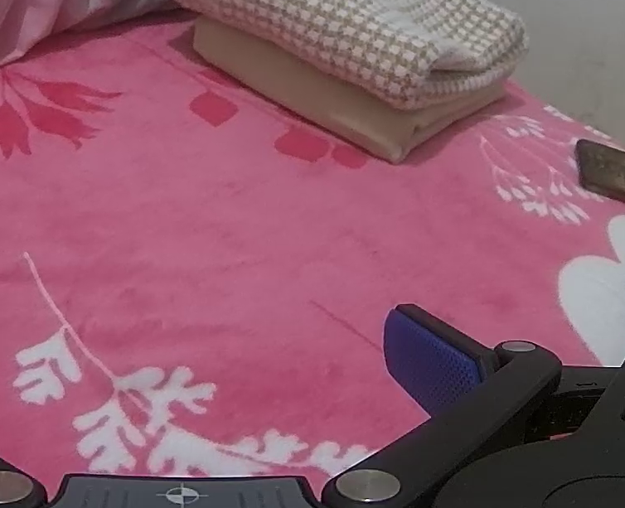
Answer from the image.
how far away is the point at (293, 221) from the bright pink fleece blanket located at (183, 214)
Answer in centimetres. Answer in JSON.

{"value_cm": 7}

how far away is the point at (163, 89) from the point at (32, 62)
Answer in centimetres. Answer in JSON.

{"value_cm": 13}

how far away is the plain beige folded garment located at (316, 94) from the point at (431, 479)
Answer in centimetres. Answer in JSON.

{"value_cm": 46}

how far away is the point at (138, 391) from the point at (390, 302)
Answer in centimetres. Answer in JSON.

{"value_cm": 16}

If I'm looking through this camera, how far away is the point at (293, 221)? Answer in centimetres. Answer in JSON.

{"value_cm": 42}

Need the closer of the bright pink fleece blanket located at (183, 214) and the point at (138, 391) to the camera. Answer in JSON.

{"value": "point at (138, 391)"}

